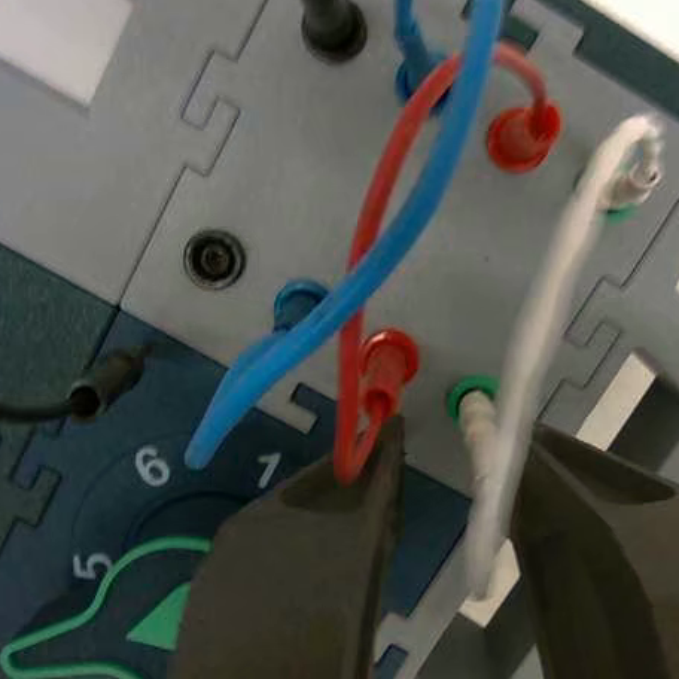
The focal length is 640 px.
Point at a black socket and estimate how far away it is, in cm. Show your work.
Location: (213, 250)
Endpoints: (183, 259), (244, 259)
Size in the image = 244 - 183 = 61 px
Real size ≈ 1.4 cm
Depth = focal length * real size / size in the image = 640 * 1.4 / 61 = 14.7 cm
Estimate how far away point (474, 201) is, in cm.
14.2
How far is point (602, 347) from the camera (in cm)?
14.8
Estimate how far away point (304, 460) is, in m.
0.155
